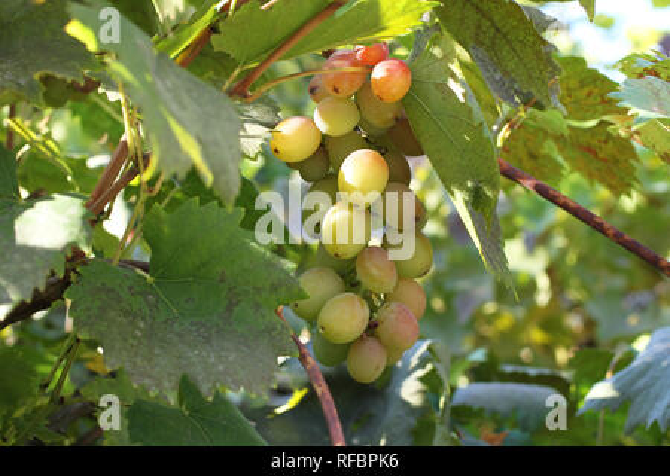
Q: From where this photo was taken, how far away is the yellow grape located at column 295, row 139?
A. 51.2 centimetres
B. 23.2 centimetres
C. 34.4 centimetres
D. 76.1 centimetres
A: A
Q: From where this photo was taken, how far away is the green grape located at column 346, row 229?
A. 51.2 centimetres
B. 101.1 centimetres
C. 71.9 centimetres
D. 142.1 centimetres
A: A
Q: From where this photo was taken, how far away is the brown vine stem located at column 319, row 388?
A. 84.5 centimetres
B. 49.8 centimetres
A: B
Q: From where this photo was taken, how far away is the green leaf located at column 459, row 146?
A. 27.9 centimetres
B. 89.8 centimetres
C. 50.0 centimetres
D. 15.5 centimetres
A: C
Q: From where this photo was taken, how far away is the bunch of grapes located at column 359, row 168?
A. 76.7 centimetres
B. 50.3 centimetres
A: B
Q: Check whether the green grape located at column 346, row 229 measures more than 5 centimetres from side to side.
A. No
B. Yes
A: A
